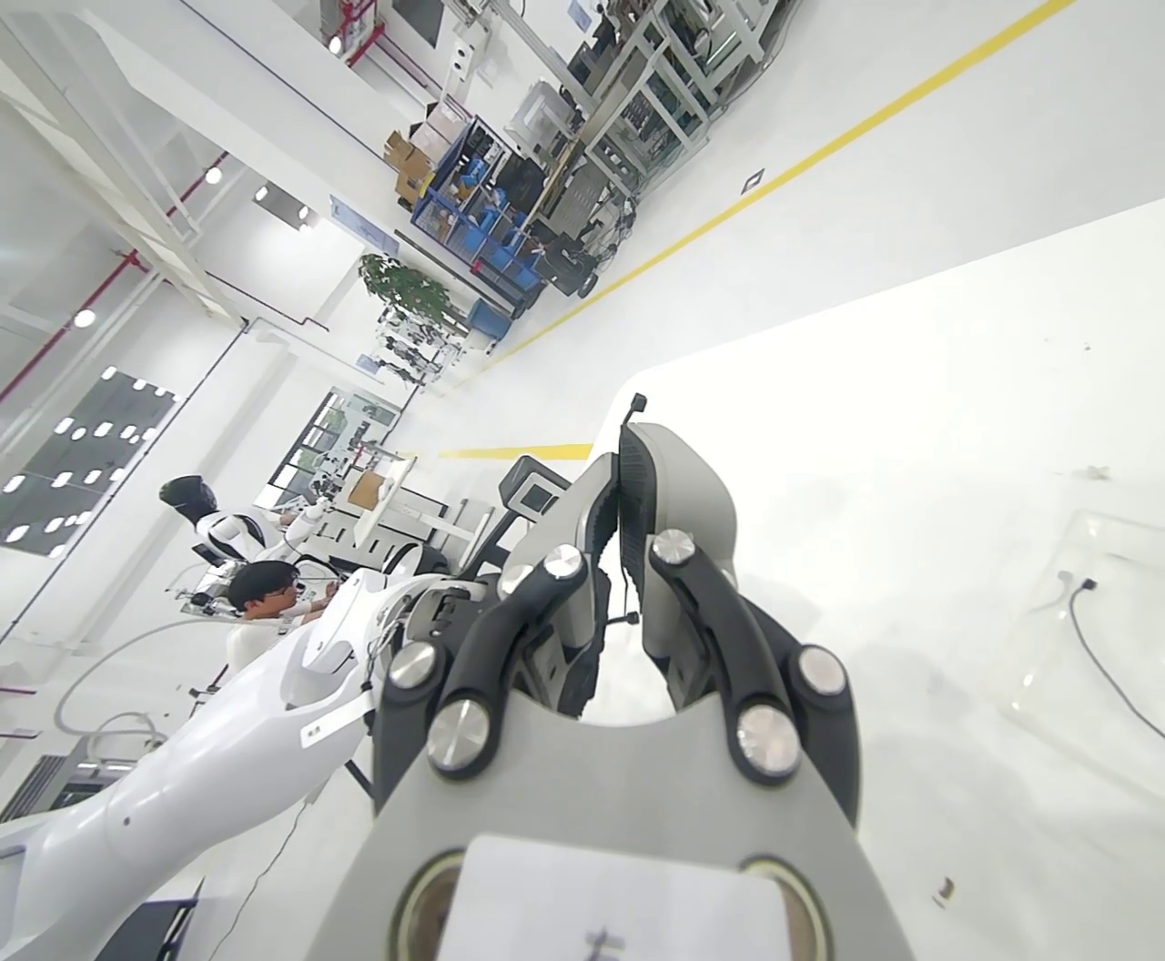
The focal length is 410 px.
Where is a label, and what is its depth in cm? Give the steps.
Pixel: (528, 899)
Edge pixels: (454, 898), (781, 898)
Apparent size = 781 - 454 = 327 px
True size ≈ 3.4 cm
Distance from the camera = focal length · true size / apparent size = 410 · 3.4 / 327 = 4.3 cm
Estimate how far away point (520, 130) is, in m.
3.67
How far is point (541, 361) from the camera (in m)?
3.63
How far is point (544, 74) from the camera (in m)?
3.88
